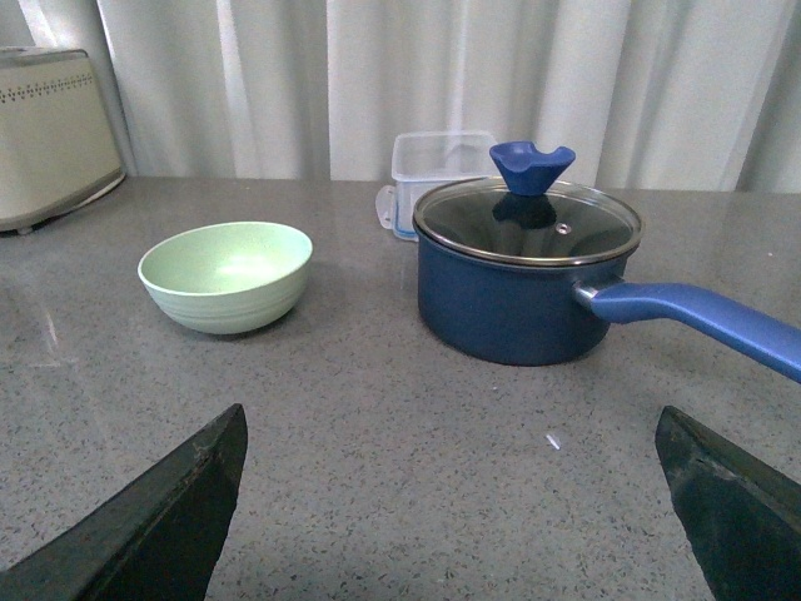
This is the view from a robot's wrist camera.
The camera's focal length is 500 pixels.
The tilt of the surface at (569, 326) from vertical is 7 degrees.
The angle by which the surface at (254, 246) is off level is 71 degrees.
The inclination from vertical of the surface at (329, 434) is 90 degrees.
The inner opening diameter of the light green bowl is 12.4 centimetres.
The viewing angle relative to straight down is 60 degrees.
